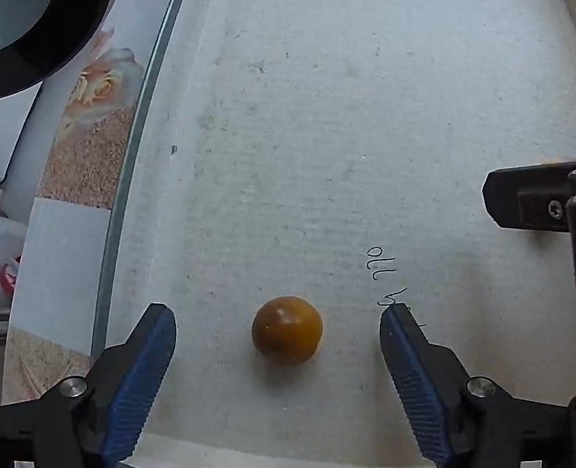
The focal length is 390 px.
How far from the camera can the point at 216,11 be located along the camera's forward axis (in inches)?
6.52

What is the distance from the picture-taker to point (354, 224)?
0.14 meters

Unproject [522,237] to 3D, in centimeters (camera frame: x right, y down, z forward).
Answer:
(9.5, 0.3, 13.6)

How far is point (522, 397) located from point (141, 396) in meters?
0.14

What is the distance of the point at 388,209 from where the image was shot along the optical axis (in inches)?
5.58

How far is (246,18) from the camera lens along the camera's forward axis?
0.16 meters

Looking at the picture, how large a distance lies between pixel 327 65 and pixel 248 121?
0.04m

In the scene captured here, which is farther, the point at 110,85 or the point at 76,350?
the point at 110,85

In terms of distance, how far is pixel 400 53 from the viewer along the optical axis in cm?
15.4

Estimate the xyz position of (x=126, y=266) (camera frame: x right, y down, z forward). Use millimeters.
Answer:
(-54, 11, 122)

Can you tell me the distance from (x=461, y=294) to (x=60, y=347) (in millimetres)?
167

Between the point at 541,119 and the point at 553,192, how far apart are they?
8.4 centimetres

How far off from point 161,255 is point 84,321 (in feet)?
0.16

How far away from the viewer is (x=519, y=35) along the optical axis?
154mm

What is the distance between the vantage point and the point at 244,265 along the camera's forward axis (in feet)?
0.47

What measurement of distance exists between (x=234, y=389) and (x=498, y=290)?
0.349ft

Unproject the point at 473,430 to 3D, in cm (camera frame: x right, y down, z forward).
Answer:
(3.9, 4.2, 6.7)

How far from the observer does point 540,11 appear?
157 millimetres

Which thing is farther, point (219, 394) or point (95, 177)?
point (95, 177)

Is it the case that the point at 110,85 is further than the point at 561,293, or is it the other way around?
the point at 110,85

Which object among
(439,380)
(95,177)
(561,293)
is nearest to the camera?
(439,380)

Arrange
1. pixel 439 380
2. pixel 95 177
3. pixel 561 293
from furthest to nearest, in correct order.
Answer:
pixel 95 177 > pixel 561 293 > pixel 439 380

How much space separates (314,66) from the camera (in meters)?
0.16
